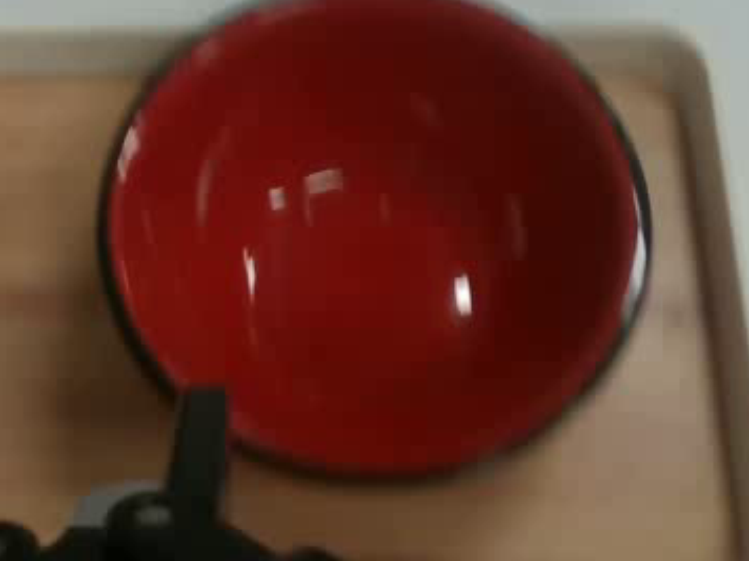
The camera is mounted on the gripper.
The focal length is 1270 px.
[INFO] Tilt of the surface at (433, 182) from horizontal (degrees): 32
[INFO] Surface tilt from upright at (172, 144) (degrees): 32
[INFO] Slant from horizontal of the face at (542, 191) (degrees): 58
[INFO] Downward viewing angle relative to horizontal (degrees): 65
